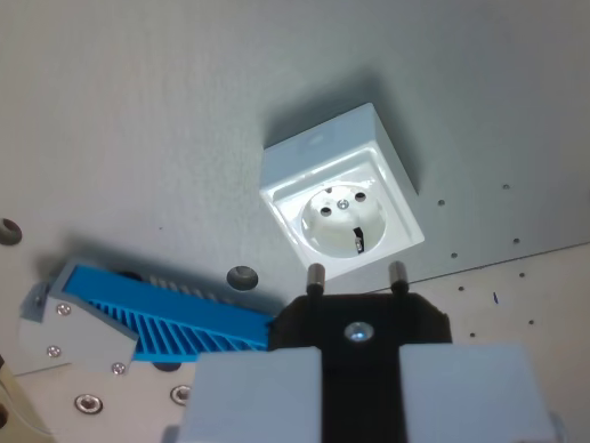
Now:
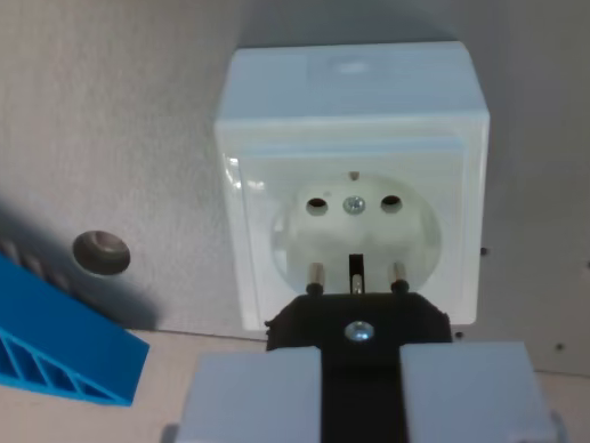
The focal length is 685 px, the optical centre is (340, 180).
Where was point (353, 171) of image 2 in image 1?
[327, 188]
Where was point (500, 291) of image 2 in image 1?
[462, 221]
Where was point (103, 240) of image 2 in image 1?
[241, 271]
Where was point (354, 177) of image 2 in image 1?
[330, 192]
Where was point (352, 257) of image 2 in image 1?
[355, 230]
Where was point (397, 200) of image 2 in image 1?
[362, 194]
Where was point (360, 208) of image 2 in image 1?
[346, 205]
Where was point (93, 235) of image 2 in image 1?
[234, 270]
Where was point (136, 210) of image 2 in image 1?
[250, 248]
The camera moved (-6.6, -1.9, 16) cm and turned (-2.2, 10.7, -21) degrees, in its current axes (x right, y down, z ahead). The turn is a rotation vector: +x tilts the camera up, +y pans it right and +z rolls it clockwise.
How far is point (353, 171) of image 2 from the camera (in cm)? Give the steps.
Match in image 1: (327, 188)
Lens distortion: small
Without the rotation = (327, 188) rotated by (2.2, -10.7, 21) degrees = (203, 133)
Shift in x = 203 - 353 = -150 px
Pixels from centre = 203 - 340 = -137 px
Depth = (focal length * move right - pixels from centre * move ahead) / shift = (685 * (-6.6) - (-137) * 16) / (-150) = (-4521 - (-2192)) / (-150) = -2329 / (-150) = 15.5 cm
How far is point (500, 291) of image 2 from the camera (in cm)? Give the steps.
Match in image 1: (462, 221)
Lens distortion: small
Without the rotation = (462, 221) rotated by (2.2, -10.7, 21) degrees = (318, 212)
Shift in x = 318 - 500 = -182 px
Pixels from centre = 318 - 340 = -22 px
Depth = (focal length * move right - pixels from centre * move ahead) / shift = (685 * (-6.6) - (-22) * 16) / (-182) = (-4521 - (-352)) / (-182) = -4169 / (-182) = 22.9 cm
